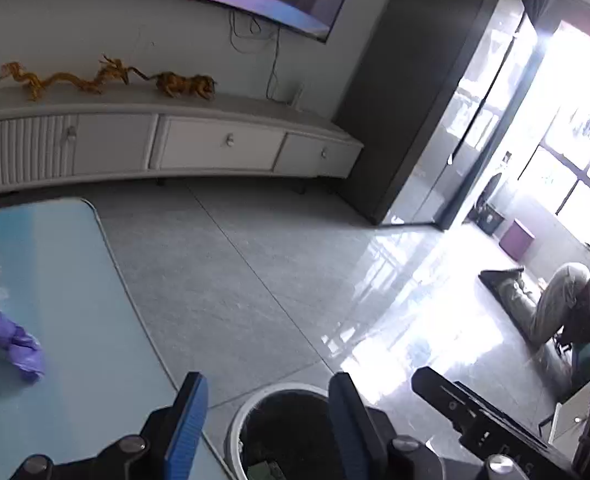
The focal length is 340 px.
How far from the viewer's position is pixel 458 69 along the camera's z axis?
1.421 metres

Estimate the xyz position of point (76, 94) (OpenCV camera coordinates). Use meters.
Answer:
(-0.712, -0.528, 0.888)

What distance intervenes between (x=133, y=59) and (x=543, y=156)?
3.919m

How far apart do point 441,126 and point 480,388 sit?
4.244ft

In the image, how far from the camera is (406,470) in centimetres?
6.2

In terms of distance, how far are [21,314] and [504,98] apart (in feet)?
8.492

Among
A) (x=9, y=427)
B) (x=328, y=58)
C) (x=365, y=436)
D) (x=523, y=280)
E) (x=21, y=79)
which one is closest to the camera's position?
(x=365, y=436)

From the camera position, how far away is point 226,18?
121.2 centimetres

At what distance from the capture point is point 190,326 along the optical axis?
2.824 ft

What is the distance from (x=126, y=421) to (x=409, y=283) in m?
1.551

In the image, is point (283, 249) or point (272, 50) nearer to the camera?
point (283, 249)

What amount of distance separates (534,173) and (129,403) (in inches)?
163.99

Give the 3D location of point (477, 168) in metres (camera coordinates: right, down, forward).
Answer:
(1.379, -0.584, 2.249)

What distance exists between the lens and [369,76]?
5.941 ft

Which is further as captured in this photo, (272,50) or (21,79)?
(272,50)

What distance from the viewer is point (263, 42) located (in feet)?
4.607

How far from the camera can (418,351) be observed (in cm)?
119.1

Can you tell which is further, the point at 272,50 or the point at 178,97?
the point at 272,50

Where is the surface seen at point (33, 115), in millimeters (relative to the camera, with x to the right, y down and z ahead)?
(-770, -420, 745)

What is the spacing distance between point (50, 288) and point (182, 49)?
127.9 centimetres

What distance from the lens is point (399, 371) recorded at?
105.3cm

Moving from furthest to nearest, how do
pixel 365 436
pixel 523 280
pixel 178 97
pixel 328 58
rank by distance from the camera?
pixel 523 280 → pixel 328 58 → pixel 178 97 → pixel 365 436

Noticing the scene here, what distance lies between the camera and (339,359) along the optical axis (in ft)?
3.249
